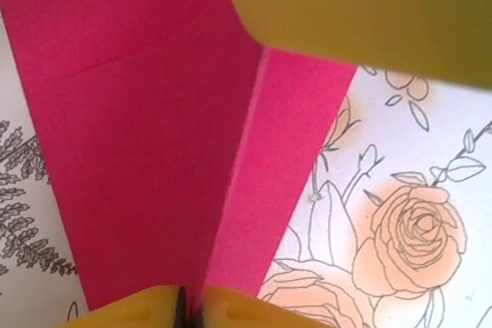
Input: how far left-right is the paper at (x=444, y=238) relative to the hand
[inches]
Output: 2.6 right
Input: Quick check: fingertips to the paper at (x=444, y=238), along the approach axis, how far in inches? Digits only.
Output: 1.4
